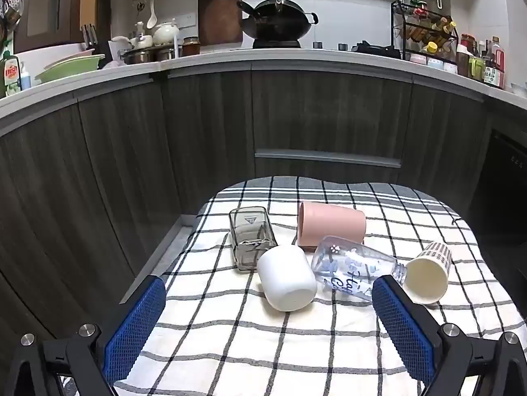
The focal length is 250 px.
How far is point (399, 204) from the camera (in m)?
0.52
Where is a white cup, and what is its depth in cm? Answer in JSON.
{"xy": [288, 279], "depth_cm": 27.8}
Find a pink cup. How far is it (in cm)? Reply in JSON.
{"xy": [320, 221], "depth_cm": 37.5}
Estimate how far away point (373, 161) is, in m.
0.90
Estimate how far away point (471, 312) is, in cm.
25.8
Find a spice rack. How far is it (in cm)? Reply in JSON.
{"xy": [401, 11], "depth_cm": 83.8}
